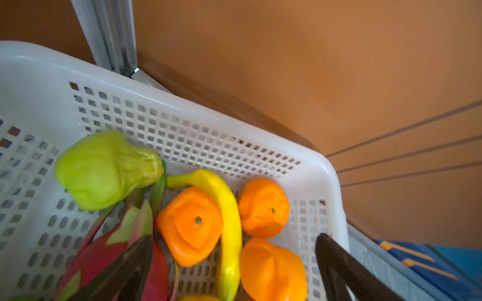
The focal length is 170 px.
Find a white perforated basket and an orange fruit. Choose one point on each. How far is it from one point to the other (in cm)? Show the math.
White perforated basket: at (64, 99), depth ~ 16.1 cm
Orange fruit: at (263, 204), depth ~ 21.7 cm
Offset across the image ~ 22.8 cm
Depth offset = 21.7 - 16.1 = 5.6 cm
Total distance = sqrt(offset across the image**2 + depth offset**2) = sqrt(22.8**2 + 5.6**2) = 23.5 cm
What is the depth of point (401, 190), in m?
0.241
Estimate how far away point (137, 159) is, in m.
0.181
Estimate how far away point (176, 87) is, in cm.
27.8
